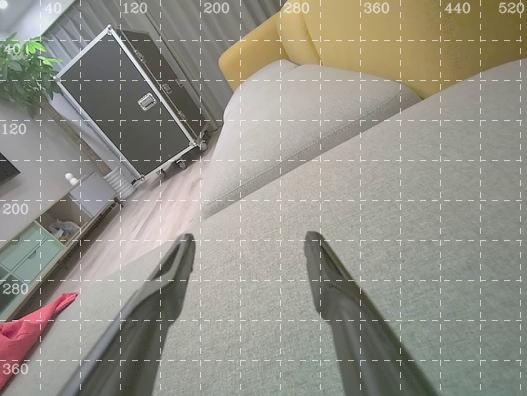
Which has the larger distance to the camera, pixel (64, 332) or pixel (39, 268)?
Pixel (39, 268)
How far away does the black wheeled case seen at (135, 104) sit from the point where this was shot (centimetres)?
248 cm
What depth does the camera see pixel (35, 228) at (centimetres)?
198 cm
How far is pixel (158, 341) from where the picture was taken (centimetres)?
7 cm
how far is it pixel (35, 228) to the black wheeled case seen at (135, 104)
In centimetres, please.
136 cm
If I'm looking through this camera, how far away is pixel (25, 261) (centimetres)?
180 cm
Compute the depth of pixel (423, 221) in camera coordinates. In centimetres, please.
22 cm
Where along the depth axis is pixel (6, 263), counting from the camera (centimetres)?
169 cm
